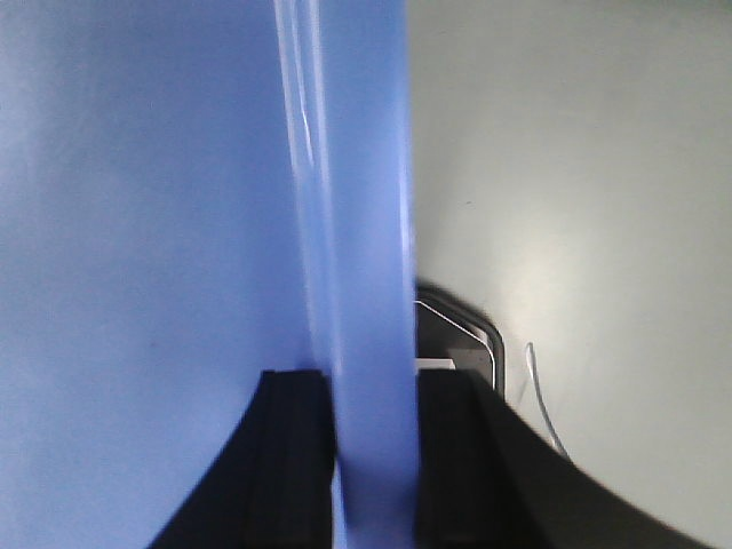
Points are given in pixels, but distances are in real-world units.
point column 371, row 109 ↔ point column 318, row 133 distance: 1 cm.
camera depth of point column 371, row 109: 9 cm.
point column 172, row 180 to point column 85, row 520 straight line: 11 cm.
point column 158, row 281 distance from viewpoint: 15 cm.
closest between point column 146, row 376 and point column 318, row 133: Point column 318, row 133.
